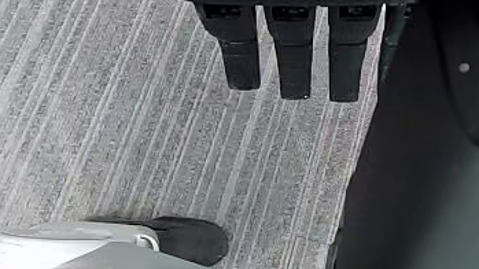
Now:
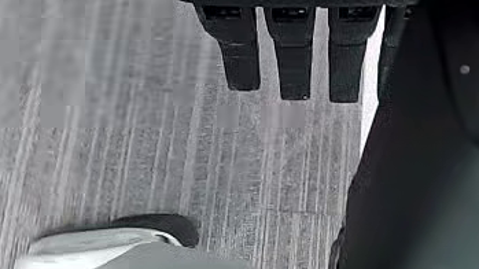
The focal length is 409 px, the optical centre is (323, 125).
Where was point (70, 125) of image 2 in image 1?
[135, 122]
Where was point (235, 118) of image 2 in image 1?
[282, 141]
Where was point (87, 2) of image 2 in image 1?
[171, 13]
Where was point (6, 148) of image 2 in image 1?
[74, 133]
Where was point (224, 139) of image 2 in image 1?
[269, 159]
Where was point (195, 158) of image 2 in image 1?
[239, 172]
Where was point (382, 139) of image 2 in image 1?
on the gripper
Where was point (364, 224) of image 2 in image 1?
on the gripper
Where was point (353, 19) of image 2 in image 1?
on the gripper
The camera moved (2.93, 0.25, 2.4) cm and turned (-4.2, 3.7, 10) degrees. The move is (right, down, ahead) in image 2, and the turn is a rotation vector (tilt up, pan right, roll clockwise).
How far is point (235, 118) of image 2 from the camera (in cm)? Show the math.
Same point in image 1: (282, 141)
Lens distortion: small
Corrected for the turn = (282, 141) rotated by (4.2, -3.7, -10) degrees = (256, 120)
Parallax in x = 256 - 235 = 21 px
Pixels from centre = 256 - 323 = -67 px
Depth = (focal length * move right - pixels from centre * move ahead) / parallax = (409 * 2.93 - (-67) * 2.4) / 21 = (1198.37 - (-160.8)) / 21 = 1359.17 / 21 = 64.7 cm
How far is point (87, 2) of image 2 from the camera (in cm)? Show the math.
Same point in image 1: (171, 13)
Lens distortion: small
Corrected for the turn = (171, 13) rotated by (4.2, -3.7, -10) degrees = (116, 9)
Parallax in x = 116 - 87 = 29 px
Pixels from centre = 116 - 323 = -207 px
Depth = (focal length * move right - pixels from centre * move ahead) / parallax = (409 * 2.93 - (-207) * 2.4) / 29 = (1198.37 - (-496.8)) / 29 = 1695.17 / 29 = 58.5 cm
